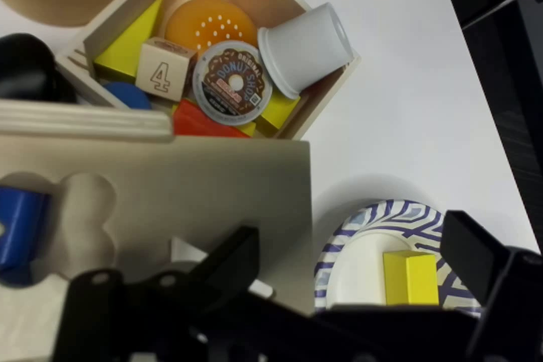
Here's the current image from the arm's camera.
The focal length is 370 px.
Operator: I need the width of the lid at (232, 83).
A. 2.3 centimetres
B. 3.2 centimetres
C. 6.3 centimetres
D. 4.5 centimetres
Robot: D
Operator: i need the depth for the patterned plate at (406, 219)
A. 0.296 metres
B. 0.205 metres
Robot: A
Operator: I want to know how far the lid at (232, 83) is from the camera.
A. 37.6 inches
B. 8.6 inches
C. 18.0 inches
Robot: B
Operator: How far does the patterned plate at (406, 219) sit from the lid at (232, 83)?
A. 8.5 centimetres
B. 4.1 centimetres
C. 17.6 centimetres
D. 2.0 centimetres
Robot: C
